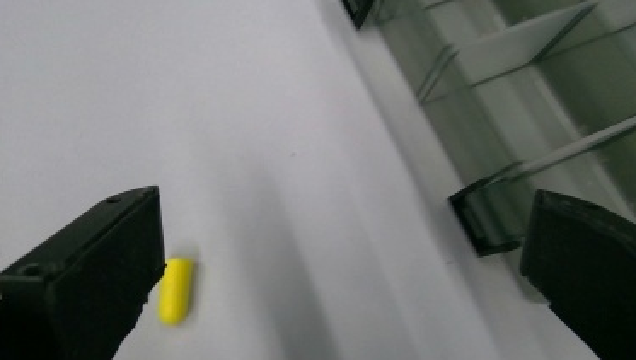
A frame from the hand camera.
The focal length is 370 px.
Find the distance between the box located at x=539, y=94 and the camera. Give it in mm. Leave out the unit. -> 178
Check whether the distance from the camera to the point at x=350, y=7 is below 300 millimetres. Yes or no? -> Yes
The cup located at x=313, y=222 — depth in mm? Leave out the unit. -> Not in the image
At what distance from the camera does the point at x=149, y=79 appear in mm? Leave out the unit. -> 173
